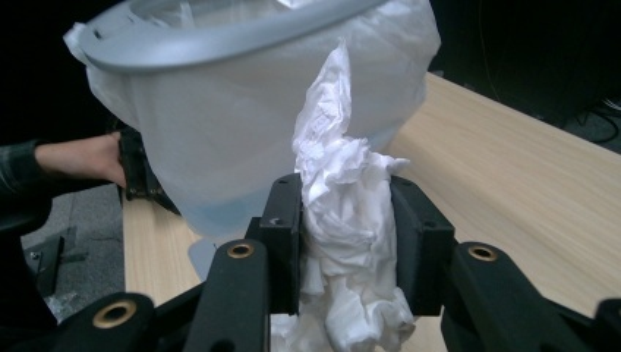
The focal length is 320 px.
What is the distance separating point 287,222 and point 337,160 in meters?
0.02

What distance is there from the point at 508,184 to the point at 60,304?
4.657 ft

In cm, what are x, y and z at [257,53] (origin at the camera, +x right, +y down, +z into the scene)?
(-2.6, -6.1, 15.9)

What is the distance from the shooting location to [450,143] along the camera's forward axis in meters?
0.46

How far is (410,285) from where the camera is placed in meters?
0.08

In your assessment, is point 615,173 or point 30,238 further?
point 30,238

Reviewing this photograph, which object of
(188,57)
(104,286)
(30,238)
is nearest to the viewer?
(188,57)

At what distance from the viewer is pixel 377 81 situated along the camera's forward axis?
0.643 feet

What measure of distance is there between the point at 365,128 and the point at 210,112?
0.10 meters

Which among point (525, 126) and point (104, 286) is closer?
point (525, 126)

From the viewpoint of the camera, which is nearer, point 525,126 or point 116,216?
point 525,126

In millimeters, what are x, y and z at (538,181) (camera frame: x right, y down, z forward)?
(277, 7, 383)

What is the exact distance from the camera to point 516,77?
143.7 centimetres

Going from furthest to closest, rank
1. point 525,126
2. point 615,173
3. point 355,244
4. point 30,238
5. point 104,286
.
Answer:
1. point 30,238
2. point 104,286
3. point 525,126
4. point 615,173
5. point 355,244

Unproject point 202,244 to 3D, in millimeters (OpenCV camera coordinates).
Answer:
(-114, 73, 337)

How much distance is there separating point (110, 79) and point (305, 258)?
0.17 m

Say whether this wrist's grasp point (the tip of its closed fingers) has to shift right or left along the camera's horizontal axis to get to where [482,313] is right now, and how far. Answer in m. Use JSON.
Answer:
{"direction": "right", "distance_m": 0.020}

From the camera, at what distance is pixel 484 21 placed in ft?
4.58

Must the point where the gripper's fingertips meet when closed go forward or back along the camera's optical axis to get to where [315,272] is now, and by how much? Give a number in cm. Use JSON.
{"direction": "back", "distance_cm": 3.0}

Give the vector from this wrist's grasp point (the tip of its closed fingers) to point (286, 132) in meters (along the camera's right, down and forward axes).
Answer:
(-0.023, -0.032, 0.079)

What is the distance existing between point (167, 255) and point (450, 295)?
364mm

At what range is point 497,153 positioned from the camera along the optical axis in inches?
16.91

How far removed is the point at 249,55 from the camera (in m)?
0.16

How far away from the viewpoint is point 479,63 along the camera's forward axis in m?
1.51

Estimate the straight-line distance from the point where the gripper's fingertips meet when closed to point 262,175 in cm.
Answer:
9.7

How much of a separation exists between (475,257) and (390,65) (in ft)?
0.50

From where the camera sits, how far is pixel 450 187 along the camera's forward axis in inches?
15.48
